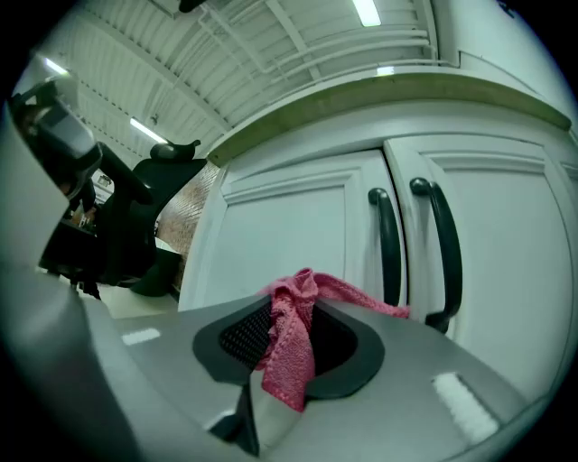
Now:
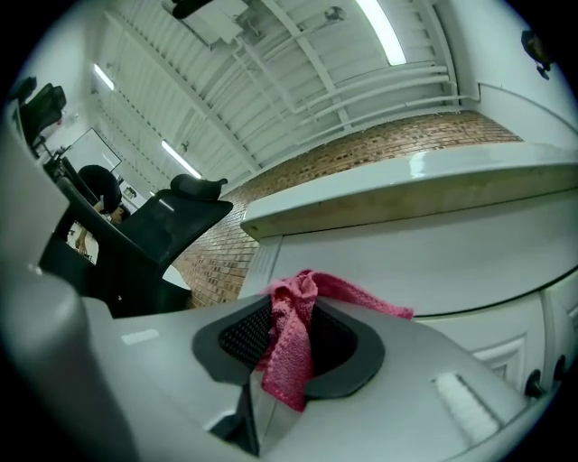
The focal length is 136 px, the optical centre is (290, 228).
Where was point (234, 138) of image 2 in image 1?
[204, 103]
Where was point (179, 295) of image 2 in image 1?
[170, 262]
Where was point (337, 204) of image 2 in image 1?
[249, 129]
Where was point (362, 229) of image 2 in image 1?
[266, 141]
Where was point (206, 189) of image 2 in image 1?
[182, 153]
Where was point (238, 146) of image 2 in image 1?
[209, 110]
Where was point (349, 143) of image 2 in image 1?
[318, 100]
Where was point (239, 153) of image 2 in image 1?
[211, 117]
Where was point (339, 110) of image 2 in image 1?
[310, 68]
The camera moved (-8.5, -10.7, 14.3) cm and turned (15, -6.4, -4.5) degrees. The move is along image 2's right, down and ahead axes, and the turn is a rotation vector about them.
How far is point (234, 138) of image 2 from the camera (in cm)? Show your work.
Match in image 1: (204, 103)
Lens distortion: too large to triangulate
Depth: about 216.1 cm
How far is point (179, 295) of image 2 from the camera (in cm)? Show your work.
Match in image 1: (170, 262)
Lens distortion: too large to triangulate
Depth: about 110.2 cm
